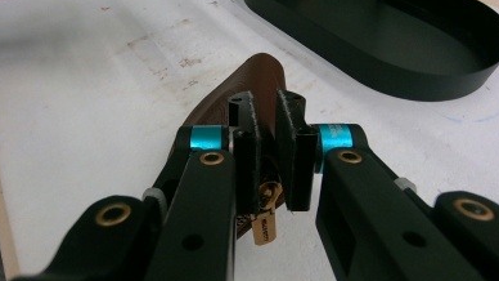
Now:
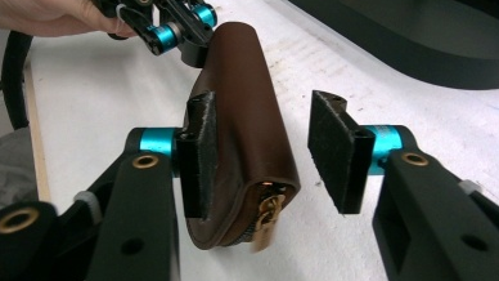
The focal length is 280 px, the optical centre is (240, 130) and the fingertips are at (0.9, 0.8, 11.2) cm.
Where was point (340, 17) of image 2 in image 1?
[307, 32]
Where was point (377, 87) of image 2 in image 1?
[345, 101]
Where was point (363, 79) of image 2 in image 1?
[332, 93]
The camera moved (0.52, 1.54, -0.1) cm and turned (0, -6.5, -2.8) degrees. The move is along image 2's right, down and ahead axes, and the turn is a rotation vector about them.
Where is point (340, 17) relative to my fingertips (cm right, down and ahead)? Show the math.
In image 1: (307, 32)
Lens distortion: small
Without the rotation = (307, 32) rotated by (0, 6.5, 2.8) degrees = (347, 33)
Parallax in y = 33 − 17 = 16 px
Pixels from centre = 33 − 130 = -97 px
Depth = (focal length × move down − pixels from centre × move ahead) / parallax = (280 × 1.54 − (-97) × (-0.1)) / 16 = (431.2 − 9.7) / 16 = 421.5 / 16 = 26.3 cm
Right of the camera = (x − centre x) × depth / focal length = (340 − 240) × 26.3 / 280 = 9.4 cm
Down from the camera = (y − centre y) × depth / focal length = (17 − 130) × 26.3 / 280 = -10.6 cm
Offset = (right, down, depth) − fingertips = (9.4, -10.6, 26.3) − (0.9, 0.8, 11.2) = (8.5, -11.4, 15.1) cm
Between the fingers? no
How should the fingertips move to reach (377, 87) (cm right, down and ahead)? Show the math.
In image 1: (345, 101)
Lens distortion: small
Without the rotation = (345, 101) rotated by (0, 6.5, 2.8) degrees = (384, 106)
Parallax in y = 106 − 87 = 19 px
Pixels from centre = 106 − 130 = -24 px
Depth = (focal length × move down − pixels from centre × move ahead) / parallax = (280 × 1.54 − (-24) × (-0.1)) / 19 = (431.2 − 2.4) / 19 = 428.8 / 19 = 22.6 cm
Right of the camera = (x − centre x) × depth / focal length = (377 − 240) × 22.6 / 280 = 11.1 cm
Down from the camera = (y − centre y) × depth / focal length = (87 − 130) × 22.6 / 280 = -3.5 cm
Offset = (right, down, depth) − fingertips = (11.1, -3.5, 22.6) − (0.9, 0.8, 11.2) = (10.2, -4.3, 11.4) cm
Between the fingers? no
